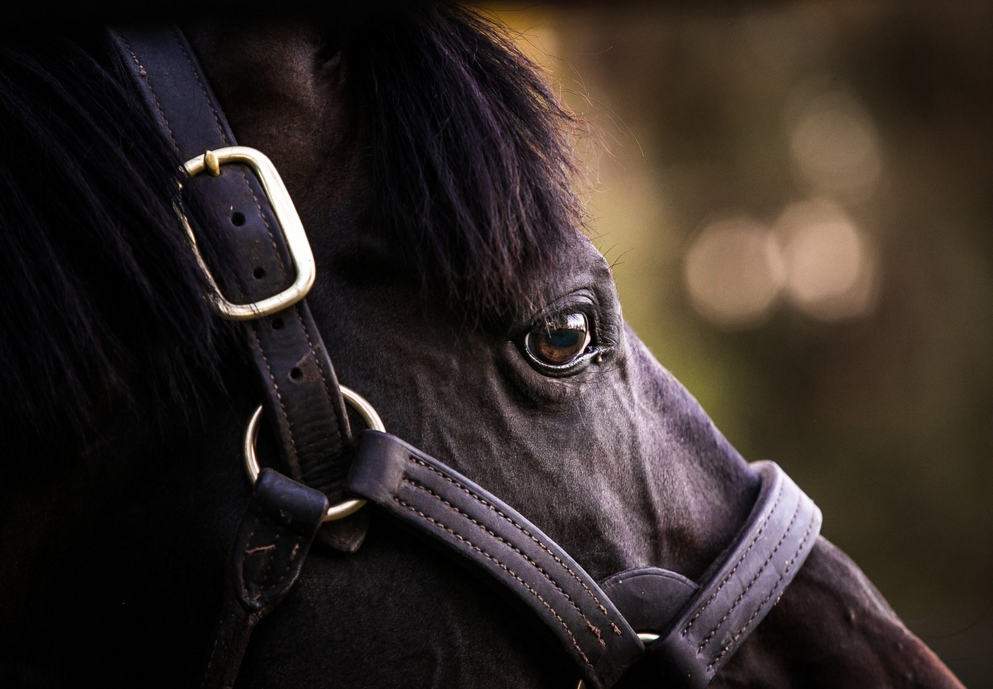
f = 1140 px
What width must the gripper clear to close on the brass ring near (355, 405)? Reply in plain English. That'd be about 4.6 cm.
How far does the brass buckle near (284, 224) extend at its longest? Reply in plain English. Somewhere around 5.6 cm.
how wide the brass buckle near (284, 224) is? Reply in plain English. The brass buckle near (284, 224): about 3.7 cm.
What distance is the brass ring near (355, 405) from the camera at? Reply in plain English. About 38.2 cm.
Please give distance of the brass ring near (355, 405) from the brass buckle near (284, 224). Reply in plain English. My estimate is 6.4 cm.
